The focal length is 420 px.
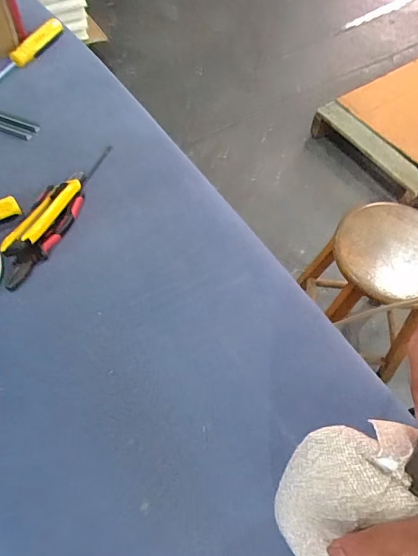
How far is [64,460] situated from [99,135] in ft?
1.513

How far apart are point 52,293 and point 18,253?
0.209 ft

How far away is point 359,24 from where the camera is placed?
7.484 feet

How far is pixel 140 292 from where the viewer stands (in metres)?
0.503

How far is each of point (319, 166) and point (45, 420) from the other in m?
1.533

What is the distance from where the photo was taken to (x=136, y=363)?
0.461 meters

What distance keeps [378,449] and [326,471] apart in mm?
33

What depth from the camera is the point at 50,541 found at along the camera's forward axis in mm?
367

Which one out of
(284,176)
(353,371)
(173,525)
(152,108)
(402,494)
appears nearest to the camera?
(402,494)

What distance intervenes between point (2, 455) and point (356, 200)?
4.798 feet

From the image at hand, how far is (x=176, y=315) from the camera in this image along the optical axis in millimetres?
492

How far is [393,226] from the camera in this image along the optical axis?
3.196ft

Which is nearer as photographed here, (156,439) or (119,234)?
(156,439)

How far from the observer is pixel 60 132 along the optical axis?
0.643 m

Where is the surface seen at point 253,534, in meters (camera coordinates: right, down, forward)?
(0.040, 0.230, 0.367)

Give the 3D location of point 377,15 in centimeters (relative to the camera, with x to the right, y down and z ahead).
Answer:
(92.0, -143.3, 233.3)

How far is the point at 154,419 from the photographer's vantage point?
428 mm

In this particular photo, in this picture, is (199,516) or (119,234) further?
(119,234)

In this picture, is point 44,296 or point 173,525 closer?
point 173,525

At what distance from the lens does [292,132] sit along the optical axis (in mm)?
1853

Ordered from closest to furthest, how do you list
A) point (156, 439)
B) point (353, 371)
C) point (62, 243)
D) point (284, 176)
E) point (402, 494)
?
point (402, 494)
point (156, 439)
point (353, 371)
point (62, 243)
point (284, 176)

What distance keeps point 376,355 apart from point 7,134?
1.014 m

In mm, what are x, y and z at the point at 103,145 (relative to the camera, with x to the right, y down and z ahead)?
(-156, -196, 633)
